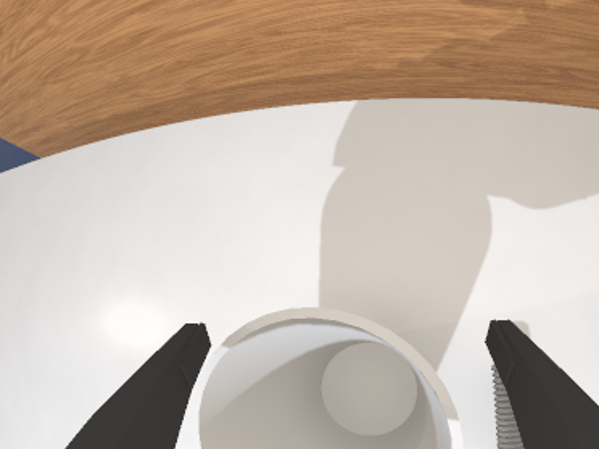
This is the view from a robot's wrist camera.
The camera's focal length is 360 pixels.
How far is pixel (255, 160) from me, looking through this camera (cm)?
24.1 centimeters
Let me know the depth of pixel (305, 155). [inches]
9.0 inches
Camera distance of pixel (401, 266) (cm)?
18.9 centimeters
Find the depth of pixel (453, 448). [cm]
7.4 centimeters
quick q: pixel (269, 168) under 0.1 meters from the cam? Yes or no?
no
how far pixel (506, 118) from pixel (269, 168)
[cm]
15.6 centimeters
